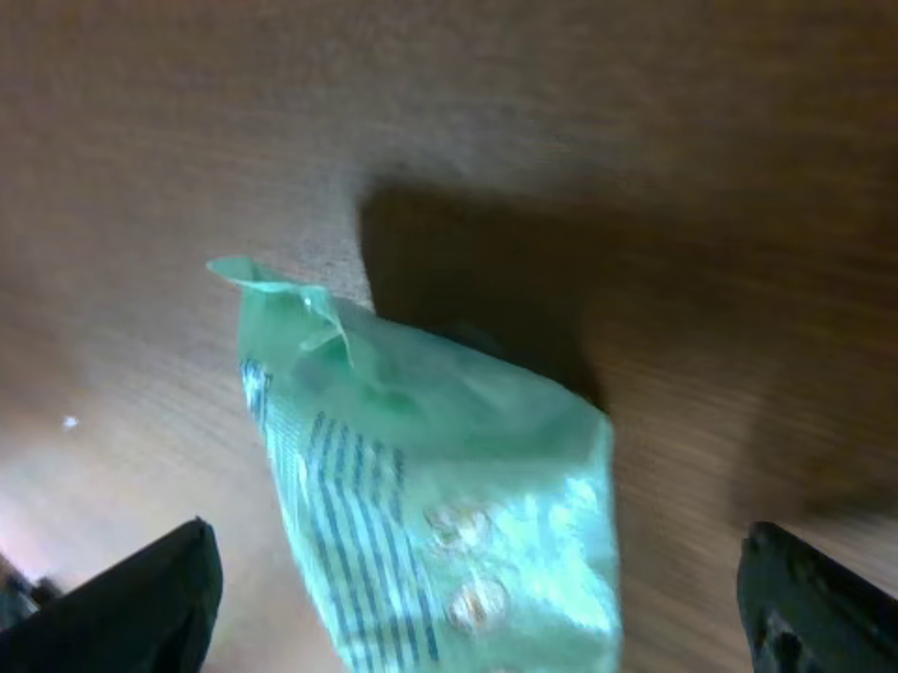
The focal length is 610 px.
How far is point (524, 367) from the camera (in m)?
0.118
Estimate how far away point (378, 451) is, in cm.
9.7
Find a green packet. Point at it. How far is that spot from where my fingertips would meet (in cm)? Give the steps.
Where the fingertips would meet: at (468, 556), depth: about 9.5 cm
Green packet: at (440, 455), depth: about 9.5 cm
Forward = object depth - fingertip depth = 9.5 - 9.5 = 0.0 cm
Right of the fingertips: about -0.4 cm
Down from the fingertips: about -1.6 cm
Total distance = sqrt(forward^2 + right^2 + down^2) = sqrt(0.0^2 + (-0.4)^2 + (-1.6)^2) = 1.6 cm
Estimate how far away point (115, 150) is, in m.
0.174
